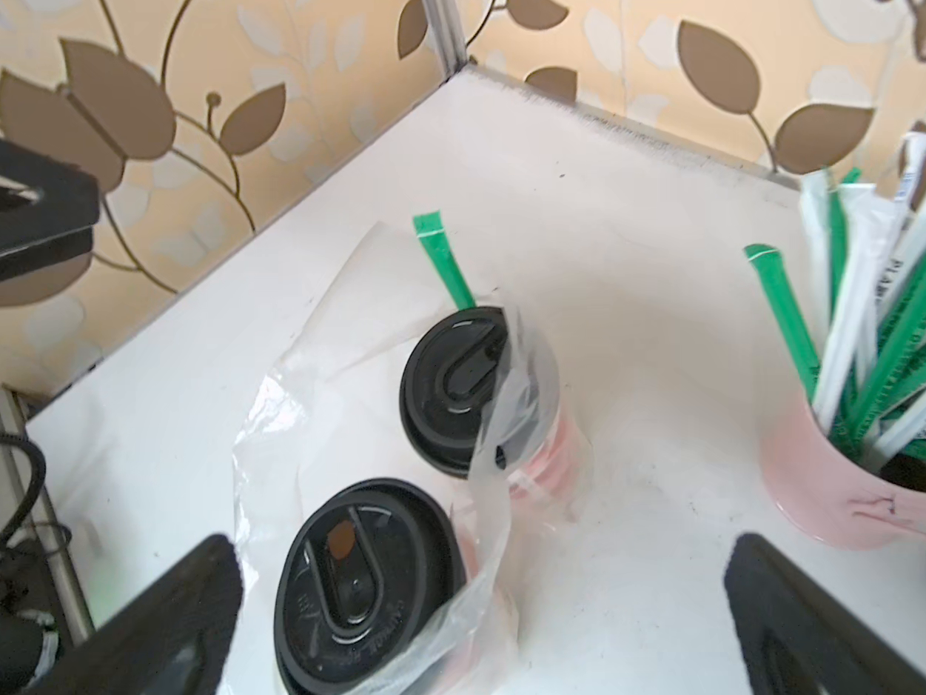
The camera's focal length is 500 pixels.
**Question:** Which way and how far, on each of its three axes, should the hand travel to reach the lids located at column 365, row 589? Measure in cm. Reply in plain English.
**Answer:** Move 5.0 centimeters left, 11.8 centimeters down and 7.3 centimeters forward.

